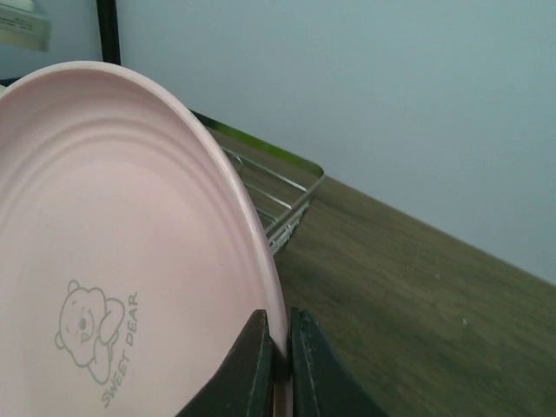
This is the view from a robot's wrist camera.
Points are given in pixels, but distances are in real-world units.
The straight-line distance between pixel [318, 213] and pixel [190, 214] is 0.398 m.
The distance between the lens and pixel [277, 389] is 0.077 m.
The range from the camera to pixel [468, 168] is 0.473 m.
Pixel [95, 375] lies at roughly 0.129 m from the camera.
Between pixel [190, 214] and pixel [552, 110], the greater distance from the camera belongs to pixel [552, 110].
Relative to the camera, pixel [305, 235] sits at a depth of 0.457 m.
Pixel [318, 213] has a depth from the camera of 0.507 m.
